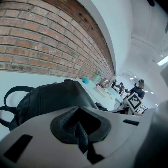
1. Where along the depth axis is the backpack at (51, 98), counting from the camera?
It's 15.1 centimetres away.
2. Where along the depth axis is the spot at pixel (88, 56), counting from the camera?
It's 58.2 centimetres away.
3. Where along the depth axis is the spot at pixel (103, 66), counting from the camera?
It's 107.4 centimetres away.
